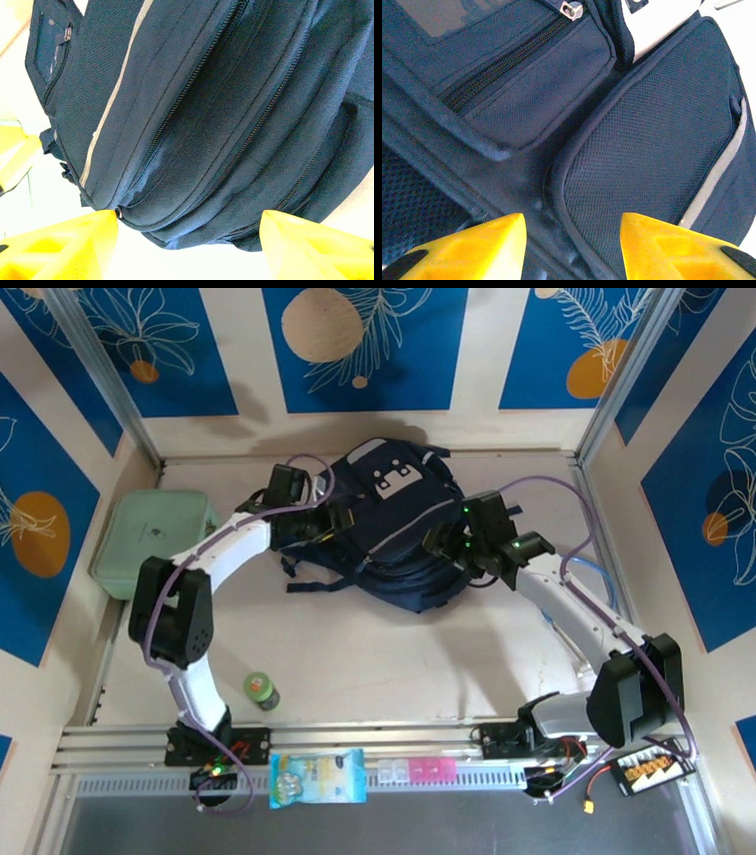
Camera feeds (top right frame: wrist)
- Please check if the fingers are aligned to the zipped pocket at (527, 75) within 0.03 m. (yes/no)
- no
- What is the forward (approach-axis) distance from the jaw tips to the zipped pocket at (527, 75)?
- approximately 0.053 m
